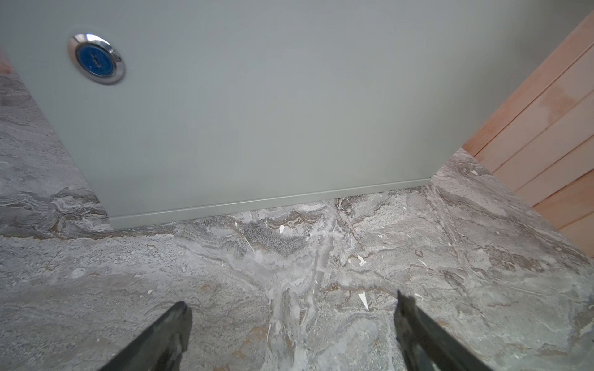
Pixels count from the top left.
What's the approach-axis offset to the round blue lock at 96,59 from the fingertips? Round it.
9 cm
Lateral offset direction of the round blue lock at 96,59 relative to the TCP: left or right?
left
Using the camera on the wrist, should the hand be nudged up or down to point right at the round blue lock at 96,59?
up
